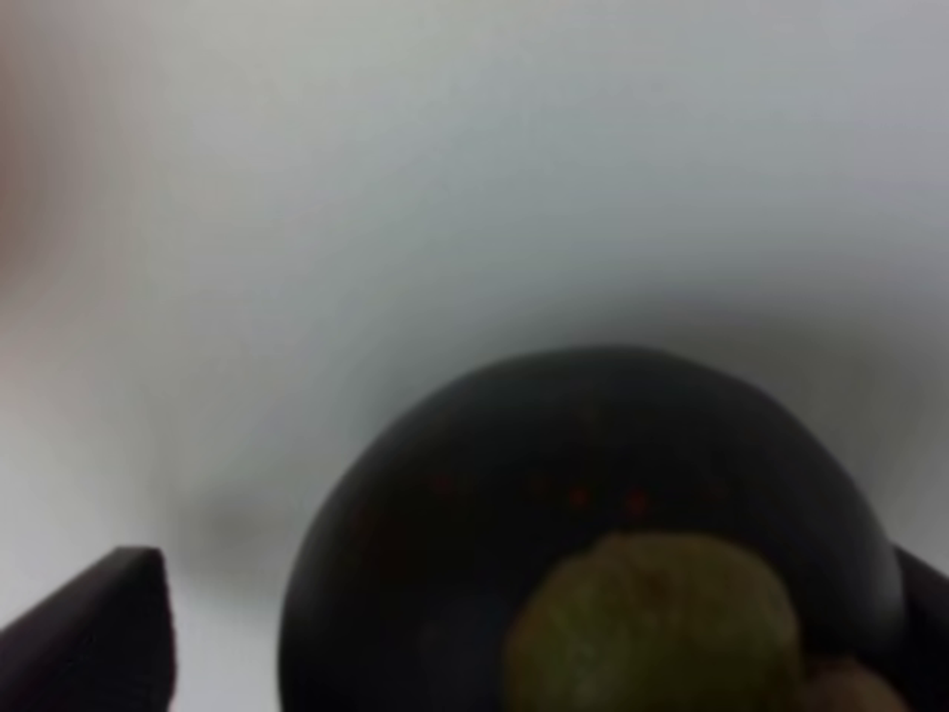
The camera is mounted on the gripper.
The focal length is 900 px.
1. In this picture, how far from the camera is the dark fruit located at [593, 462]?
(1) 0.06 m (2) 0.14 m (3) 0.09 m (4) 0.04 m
3
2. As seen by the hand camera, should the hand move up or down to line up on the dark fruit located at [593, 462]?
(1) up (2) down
1
